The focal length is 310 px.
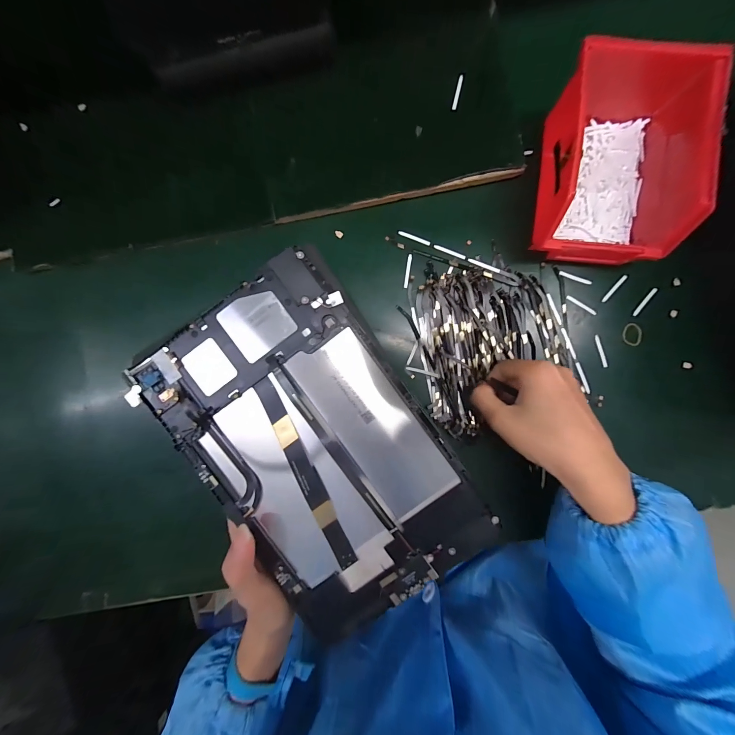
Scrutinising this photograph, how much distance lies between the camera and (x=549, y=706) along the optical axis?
20.7 cm

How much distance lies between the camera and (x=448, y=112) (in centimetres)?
29.0

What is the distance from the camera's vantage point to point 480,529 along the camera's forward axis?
0.693 feet

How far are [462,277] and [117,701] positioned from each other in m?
0.648

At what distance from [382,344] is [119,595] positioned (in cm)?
39.6

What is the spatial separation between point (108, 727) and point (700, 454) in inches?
29.36

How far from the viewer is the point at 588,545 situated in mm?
218

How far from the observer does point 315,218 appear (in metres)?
0.299

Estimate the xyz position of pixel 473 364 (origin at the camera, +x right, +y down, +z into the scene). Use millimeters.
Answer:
(101, -3, 299)

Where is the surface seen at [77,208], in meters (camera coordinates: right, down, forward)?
(-0.275, -0.151, 0.297)

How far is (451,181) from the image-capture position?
29.2 centimetres

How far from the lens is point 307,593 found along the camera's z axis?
0.220 metres

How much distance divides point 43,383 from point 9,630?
0.306 m

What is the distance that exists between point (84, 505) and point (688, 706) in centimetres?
55.4

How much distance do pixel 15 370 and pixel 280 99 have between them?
0.380 m

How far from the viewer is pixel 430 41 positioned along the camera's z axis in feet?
0.935

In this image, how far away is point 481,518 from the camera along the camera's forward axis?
21.2 centimetres

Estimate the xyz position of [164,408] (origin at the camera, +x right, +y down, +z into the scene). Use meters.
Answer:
(-0.140, 0.028, 0.216)

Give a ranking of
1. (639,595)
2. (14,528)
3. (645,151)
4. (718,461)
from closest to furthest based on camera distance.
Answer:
(639,595) → (645,151) → (718,461) → (14,528)

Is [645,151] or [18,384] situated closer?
[645,151]

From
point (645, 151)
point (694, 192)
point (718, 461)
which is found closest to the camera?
point (694, 192)

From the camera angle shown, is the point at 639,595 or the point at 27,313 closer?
the point at 639,595

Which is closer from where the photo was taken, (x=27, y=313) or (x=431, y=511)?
(x=431, y=511)
